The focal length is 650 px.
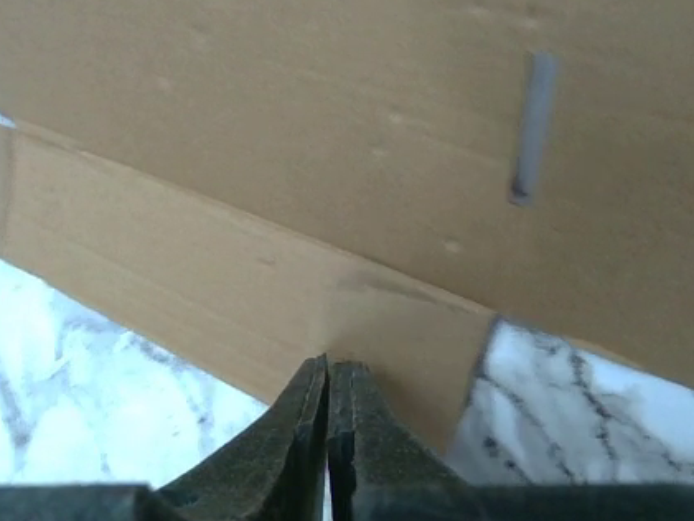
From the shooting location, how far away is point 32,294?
0.243 m

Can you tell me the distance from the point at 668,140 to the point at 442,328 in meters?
0.066

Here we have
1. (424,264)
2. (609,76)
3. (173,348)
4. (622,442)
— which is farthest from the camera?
(173,348)

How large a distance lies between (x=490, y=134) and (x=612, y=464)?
2.93 inches

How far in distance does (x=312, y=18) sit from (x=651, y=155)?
0.241ft

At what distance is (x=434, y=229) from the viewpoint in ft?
0.486

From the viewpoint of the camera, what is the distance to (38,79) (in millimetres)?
209

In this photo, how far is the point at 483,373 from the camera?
151mm

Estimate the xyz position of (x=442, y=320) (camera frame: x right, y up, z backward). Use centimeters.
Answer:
(2.3, -1.4, -15.5)

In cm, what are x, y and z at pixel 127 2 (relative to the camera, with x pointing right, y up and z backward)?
(-5.5, 6.5, -16.7)

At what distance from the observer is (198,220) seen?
19.3 cm

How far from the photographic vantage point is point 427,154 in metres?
0.139

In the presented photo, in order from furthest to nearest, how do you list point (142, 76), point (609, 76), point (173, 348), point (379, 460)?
1. point (173, 348)
2. point (142, 76)
3. point (609, 76)
4. point (379, 460)

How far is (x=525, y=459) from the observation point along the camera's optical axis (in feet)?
0.477

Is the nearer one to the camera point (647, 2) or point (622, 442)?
point (647, 2)

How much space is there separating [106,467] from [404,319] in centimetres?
12.7

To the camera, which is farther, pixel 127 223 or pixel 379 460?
pixel 127 223

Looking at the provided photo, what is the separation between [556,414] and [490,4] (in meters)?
0.086

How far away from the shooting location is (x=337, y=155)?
15.4 centimetres

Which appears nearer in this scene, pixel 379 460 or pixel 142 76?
pixel 379 460

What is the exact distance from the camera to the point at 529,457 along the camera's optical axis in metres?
0.145

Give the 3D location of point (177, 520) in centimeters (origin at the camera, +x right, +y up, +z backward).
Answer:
(-1.0, -1.5, -3.8)

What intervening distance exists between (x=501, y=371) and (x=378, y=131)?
0.062 meters
